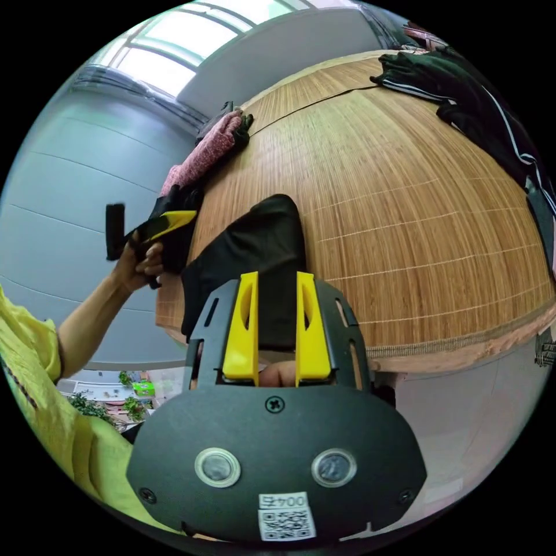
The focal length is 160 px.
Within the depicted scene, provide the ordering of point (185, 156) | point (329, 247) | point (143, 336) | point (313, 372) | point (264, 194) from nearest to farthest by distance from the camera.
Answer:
point (313, 372)
point (329, 247)
point (264, 194)
point (143, 336)
point (185, 156)

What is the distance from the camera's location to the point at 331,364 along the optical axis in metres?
0.06

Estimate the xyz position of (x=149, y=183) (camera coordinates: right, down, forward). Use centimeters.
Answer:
(-128.0, -98.1, 108.7)

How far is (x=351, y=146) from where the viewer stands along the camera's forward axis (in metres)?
0.25

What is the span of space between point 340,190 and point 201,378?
326mm

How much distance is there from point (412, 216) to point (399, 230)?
34 mm

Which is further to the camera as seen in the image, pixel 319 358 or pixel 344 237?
pixel 344 237

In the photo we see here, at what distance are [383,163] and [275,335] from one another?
14.37 inches

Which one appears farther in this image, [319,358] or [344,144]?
[344,144]

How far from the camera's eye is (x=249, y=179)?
0.43 meters

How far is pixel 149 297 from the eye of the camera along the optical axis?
1099 mm

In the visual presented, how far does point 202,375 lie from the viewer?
5.7 cm

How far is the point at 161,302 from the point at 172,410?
2.684ft

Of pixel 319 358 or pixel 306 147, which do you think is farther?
pixel 306 147

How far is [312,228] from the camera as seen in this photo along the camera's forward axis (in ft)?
0.92

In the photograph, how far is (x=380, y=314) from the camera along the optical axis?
19.4 centimetres

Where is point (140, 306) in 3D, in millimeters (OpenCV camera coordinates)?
(-1143, 190, 1025)

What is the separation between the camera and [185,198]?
573mm

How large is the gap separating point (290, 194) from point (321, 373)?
35.4cm

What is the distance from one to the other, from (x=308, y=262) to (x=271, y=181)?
0.26m

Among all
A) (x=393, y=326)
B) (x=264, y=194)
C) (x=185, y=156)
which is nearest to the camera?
(x=393, y=326)

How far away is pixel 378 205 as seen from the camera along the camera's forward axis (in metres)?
0.21

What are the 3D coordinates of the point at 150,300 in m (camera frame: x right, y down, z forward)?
(-1.088, 0.142, 1.105)
